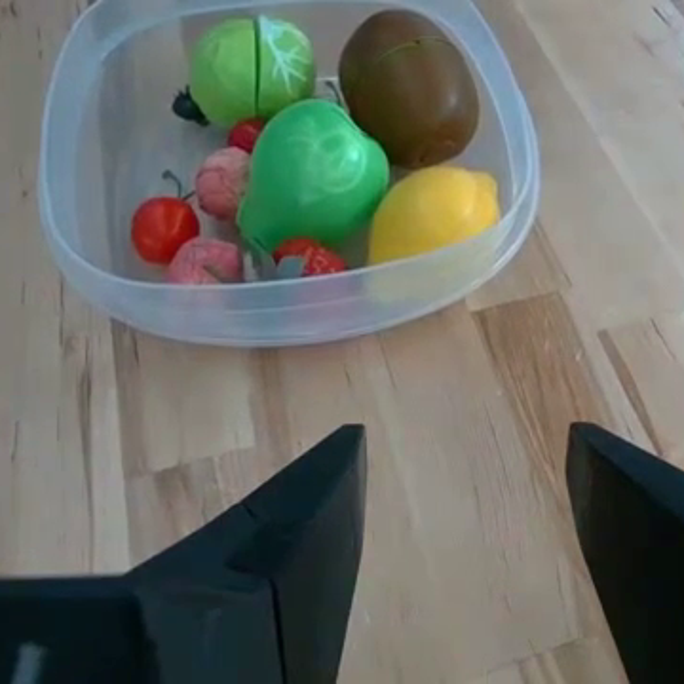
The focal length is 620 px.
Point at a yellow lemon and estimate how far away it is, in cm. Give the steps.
Location: (436, 209)
Edge pixels: (373, 224), (496, 191)
Apparent size = √((496 - 373)² + (224 - 191)²) = 127 px
Physical size ≈ 4.4 cm
Distance = focal length × physical size / apparent size = 620 × 4.4 / 127 = 21.5 cm
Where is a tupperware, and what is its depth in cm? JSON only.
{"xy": [114, 139], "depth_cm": 27.2}
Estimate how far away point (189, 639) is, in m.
0.042
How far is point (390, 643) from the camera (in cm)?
18.1
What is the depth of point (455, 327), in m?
0.234
